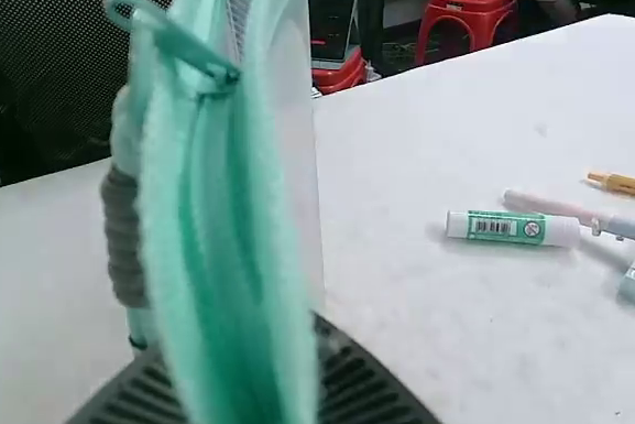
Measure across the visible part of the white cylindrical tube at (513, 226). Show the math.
Real size ~ 1.9 cm
Edge pixels: (512, 242), (514, 212)
Apparent size = sqrt((514 - 512)**2 + (242 - 212)**2) = 30 px
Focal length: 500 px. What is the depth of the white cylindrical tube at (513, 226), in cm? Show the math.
Distance from the camera = focal length * real size / apparent size = 500 * 1.9 / 30 = 31.7 cm
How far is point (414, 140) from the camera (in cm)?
43.5
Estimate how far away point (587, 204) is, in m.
0.34
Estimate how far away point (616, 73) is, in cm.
47.7
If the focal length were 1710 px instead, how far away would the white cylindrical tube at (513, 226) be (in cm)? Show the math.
Distance from the camera = focal length * real size / apparent size = 1710 * 1.9 / 30 = 108.3 cm
